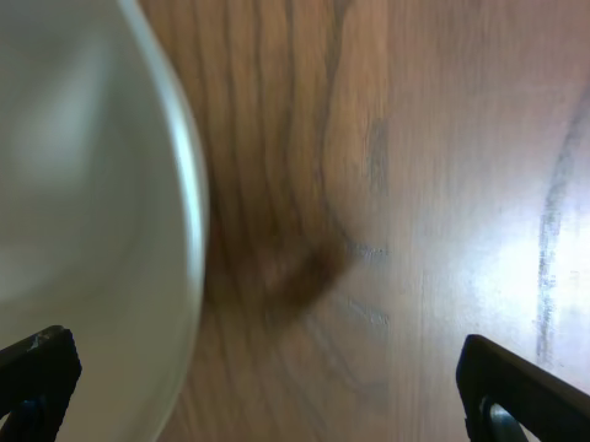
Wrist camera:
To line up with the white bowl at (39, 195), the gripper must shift left.
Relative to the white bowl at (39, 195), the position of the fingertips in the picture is lower.
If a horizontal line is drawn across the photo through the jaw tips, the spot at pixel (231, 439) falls below it.
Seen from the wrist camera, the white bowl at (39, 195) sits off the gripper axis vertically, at 0.8 inches up.
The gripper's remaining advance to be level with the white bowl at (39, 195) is 2.2 inches.
